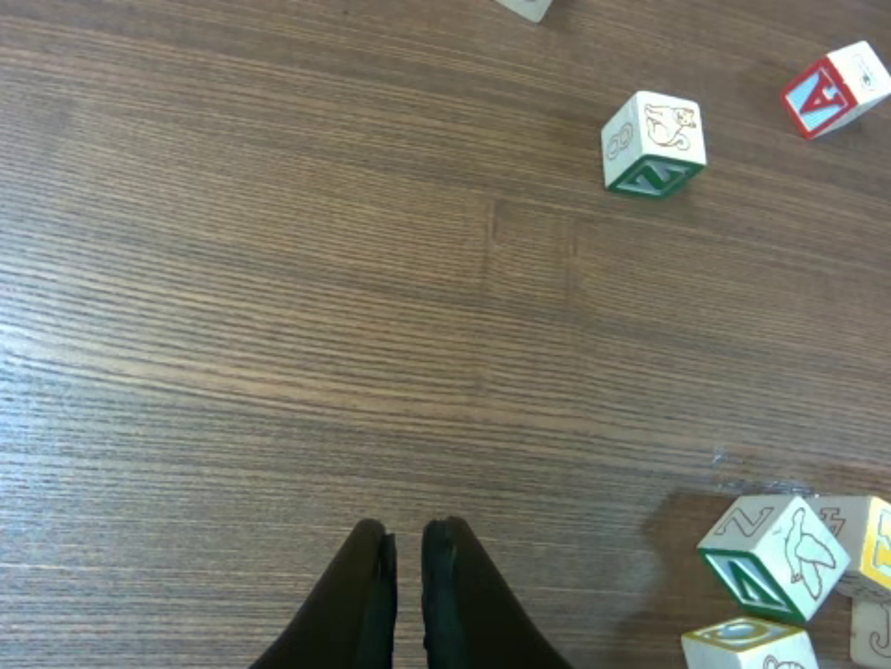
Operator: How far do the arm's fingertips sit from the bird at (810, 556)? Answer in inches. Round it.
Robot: About 7 in.
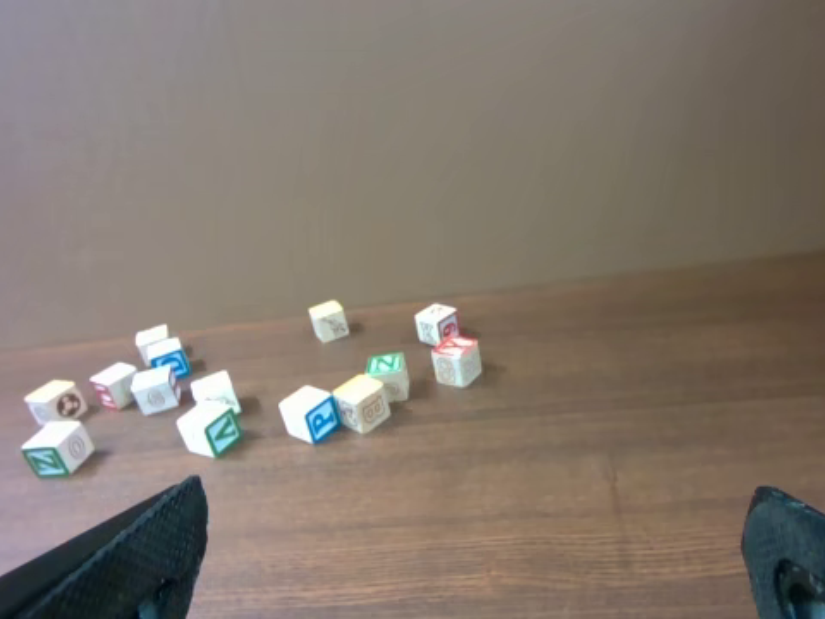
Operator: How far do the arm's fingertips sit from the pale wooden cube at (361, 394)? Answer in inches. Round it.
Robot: About 14 in.
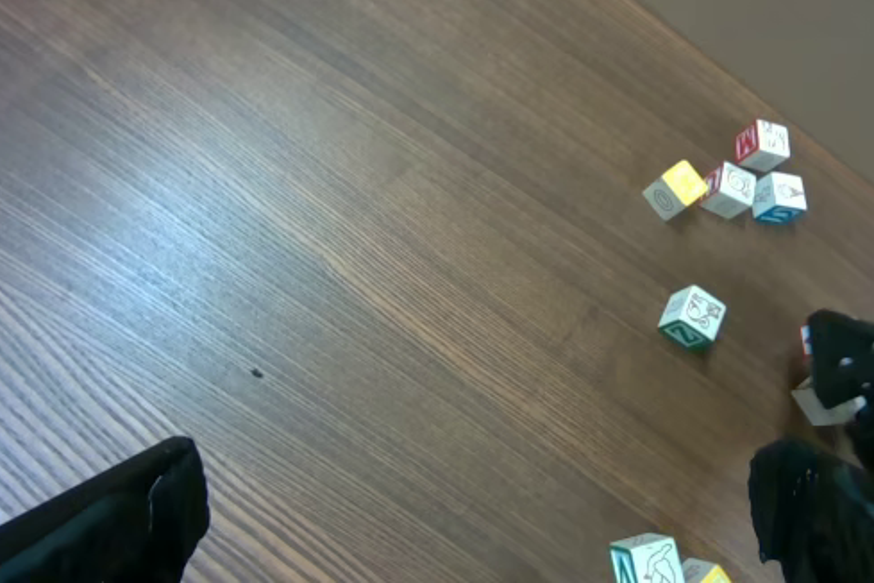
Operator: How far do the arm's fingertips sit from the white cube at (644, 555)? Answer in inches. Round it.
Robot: About 11 in.
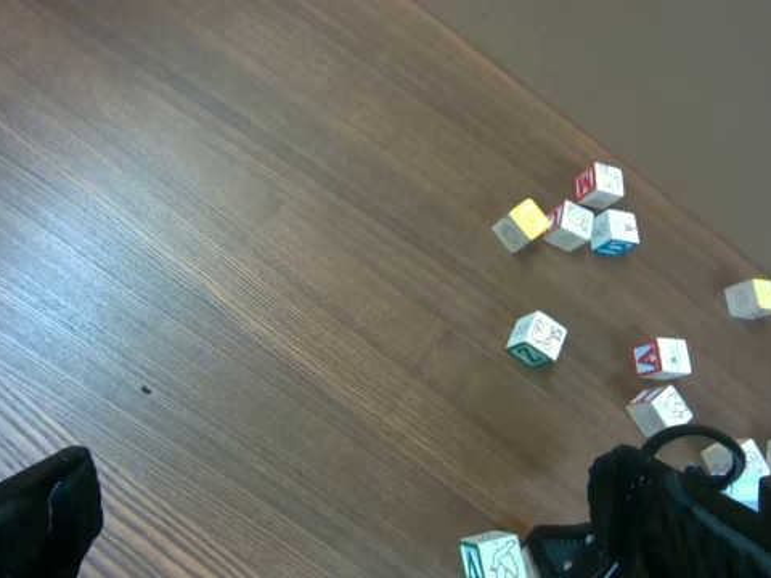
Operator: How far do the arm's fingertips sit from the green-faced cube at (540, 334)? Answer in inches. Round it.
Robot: About 13 in.
